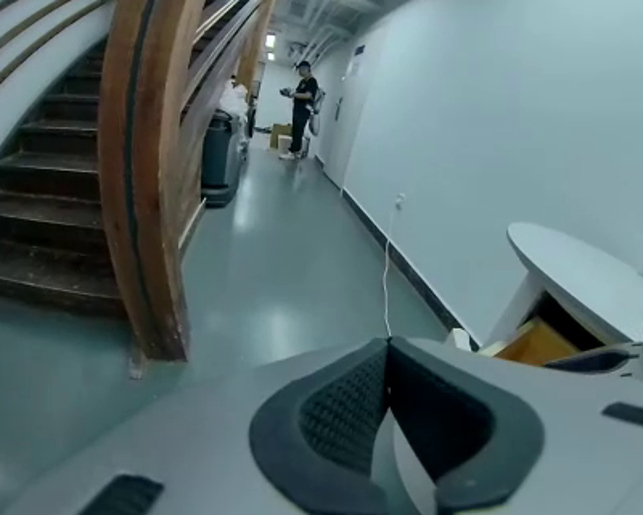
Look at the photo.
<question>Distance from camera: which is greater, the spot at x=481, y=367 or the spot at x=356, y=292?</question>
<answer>The spot at x=356, y=292</answer>
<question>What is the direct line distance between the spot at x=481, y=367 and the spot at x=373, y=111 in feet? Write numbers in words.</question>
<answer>Eight feet</answer>
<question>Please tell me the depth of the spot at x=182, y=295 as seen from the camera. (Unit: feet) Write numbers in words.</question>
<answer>Three feet</answer>
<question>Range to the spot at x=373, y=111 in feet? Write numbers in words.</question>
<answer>Seven feet</answer>
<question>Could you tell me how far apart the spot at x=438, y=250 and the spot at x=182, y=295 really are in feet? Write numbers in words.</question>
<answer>Four feet</answer>
